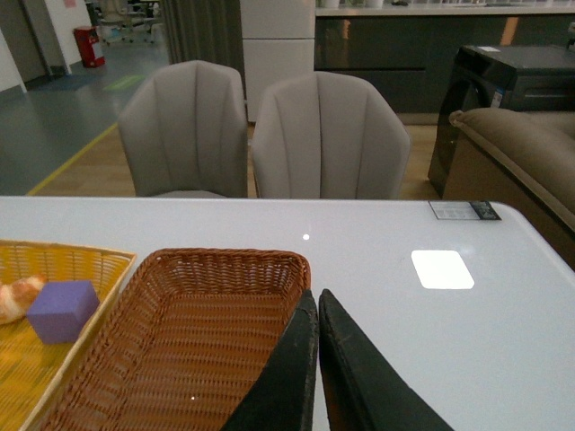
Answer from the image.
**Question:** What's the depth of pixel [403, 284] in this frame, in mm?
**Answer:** Somewhere near 595 mm.

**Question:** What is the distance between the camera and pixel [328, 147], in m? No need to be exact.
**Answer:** Its depth is about 1.06 m.

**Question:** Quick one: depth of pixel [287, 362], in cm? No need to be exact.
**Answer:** Roughly 7 cm.

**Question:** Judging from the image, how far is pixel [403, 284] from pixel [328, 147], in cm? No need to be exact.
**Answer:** That's roughly 57 cm.

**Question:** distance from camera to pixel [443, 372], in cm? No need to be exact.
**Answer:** 46 cm, roughly.

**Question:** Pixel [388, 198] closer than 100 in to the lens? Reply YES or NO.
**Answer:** YES.

